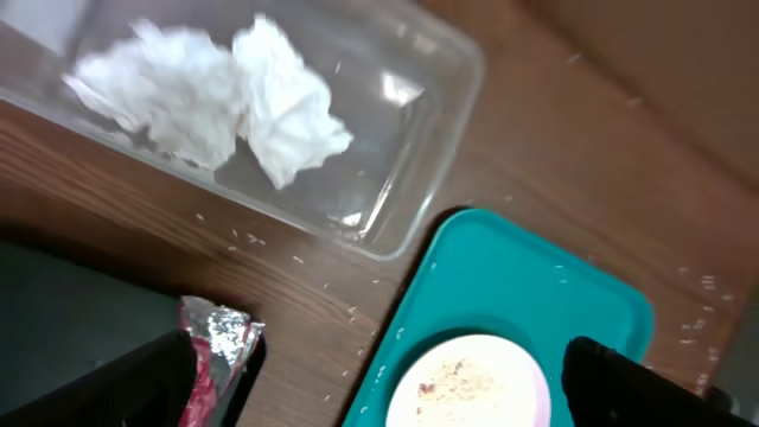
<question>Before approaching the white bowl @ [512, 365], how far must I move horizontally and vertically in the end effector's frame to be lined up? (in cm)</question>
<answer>right: 14.4 centimetres; down: 26.0 centimetres</answer>
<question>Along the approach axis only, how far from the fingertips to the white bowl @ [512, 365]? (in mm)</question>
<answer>~232 millimetres</answer>
